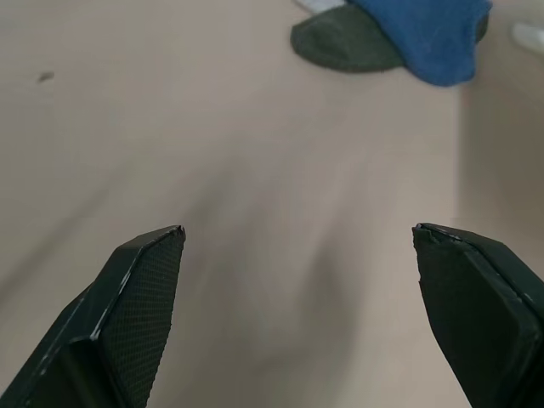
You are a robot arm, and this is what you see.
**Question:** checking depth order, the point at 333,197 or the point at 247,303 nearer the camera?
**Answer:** The point at 247,303

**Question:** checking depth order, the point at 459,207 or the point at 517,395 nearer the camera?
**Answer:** The point at 517,395

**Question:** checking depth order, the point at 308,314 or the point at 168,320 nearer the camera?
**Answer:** The point at 168,320

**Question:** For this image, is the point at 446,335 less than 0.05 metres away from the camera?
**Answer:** No

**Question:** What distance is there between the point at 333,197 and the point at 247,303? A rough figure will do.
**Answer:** Roughly 0.08 metres

